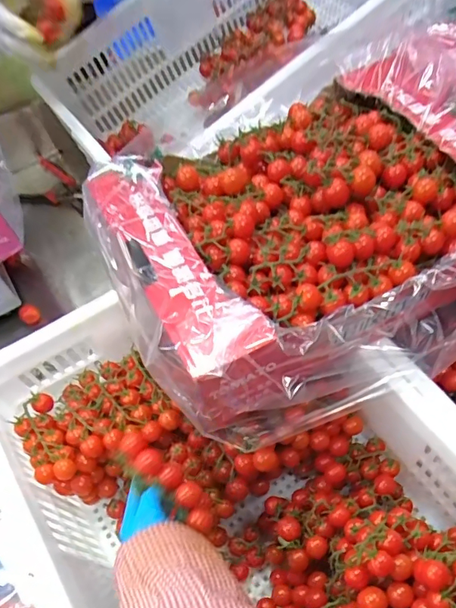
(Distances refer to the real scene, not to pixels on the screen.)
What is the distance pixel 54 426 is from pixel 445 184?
51.3 cm

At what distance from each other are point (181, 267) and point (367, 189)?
0.695ft

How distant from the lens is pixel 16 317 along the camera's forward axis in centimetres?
84.3

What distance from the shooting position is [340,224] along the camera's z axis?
50.2cm

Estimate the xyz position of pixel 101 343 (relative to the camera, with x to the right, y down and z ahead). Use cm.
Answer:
(-15.8, 6.1, 62.1)

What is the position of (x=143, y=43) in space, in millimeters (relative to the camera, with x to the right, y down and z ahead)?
(-147, -462, 1059)

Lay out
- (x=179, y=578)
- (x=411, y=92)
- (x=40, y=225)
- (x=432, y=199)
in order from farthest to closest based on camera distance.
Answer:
(x=40, y=225) → (x=411, y=92) → (x=432, y=199) → (x=179, y=578)

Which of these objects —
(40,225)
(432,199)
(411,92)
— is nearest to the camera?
(432,199)

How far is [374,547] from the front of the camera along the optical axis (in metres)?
0.379

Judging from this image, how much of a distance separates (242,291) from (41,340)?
271mm

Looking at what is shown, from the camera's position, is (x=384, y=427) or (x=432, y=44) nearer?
(x=384, y=427)

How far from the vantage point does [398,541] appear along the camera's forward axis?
383 millimetres

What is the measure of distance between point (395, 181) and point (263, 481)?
0.374 meters

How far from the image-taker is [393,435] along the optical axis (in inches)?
20.11

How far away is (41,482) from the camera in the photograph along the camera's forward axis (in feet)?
1.694

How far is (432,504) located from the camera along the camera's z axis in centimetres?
49.8

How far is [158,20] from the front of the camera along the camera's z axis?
1.063 metres

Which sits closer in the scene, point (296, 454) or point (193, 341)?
point (193, 341)

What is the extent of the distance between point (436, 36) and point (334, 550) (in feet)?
1.943

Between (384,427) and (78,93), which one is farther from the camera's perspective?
(78,93)

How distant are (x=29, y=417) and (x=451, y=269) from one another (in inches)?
19.43

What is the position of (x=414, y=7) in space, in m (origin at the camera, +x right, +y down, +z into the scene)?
(0.307, -0.450, 0.855)

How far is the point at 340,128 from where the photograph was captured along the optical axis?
1.915 ft
